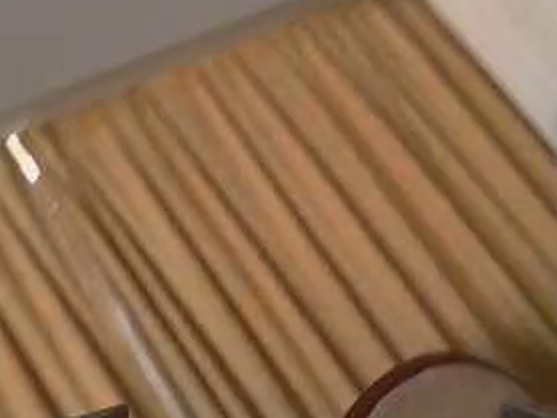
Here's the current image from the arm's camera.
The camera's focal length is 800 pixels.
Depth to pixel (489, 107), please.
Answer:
I'd say 306.5 centimetres.
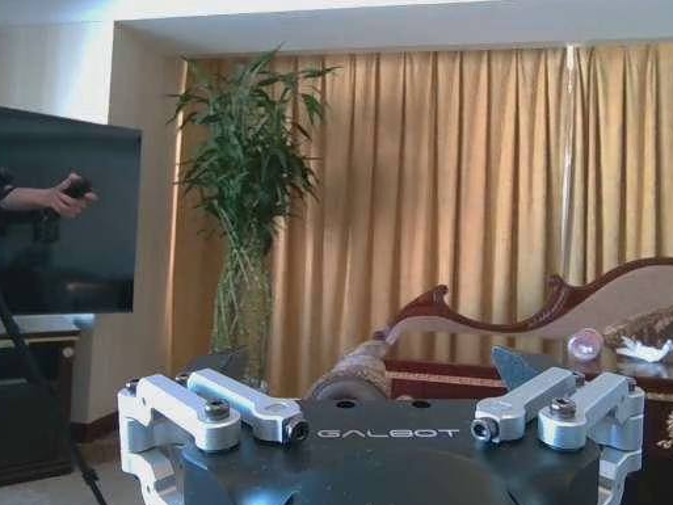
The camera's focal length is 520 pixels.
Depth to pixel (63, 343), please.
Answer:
I'd say 235.0 centimetres.
